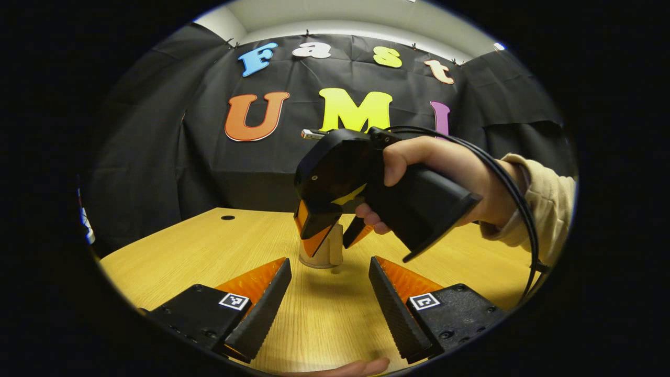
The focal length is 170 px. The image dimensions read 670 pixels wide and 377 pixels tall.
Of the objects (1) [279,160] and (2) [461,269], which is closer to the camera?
(2) [461,269]

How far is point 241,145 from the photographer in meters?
0.575

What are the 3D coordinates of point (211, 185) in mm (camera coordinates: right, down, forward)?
(-507, -33, 566)

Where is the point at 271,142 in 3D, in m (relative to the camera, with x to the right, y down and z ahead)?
(-0.240, -0.224, 0.599)

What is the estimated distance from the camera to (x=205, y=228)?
1.153 ft

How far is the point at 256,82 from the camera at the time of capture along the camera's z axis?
56.5 cm

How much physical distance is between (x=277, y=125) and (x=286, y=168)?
0.206 metres

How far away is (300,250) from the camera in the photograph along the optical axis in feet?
0.960

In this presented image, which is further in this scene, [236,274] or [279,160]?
[279,160]

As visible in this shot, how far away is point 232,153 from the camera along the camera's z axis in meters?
0.570

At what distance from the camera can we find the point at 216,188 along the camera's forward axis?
0.574m

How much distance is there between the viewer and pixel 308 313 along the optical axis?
14.4 centimetres

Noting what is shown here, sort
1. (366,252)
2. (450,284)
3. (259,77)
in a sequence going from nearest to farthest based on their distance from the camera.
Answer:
(450,284)
(366,252)
(259,77)

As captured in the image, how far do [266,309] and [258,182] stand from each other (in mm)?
599

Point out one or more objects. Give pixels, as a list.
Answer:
- cup (322, 251)

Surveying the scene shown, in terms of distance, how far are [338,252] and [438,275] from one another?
18.3 centimetres

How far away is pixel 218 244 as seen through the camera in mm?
285

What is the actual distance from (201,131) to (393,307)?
84.1 centimetres
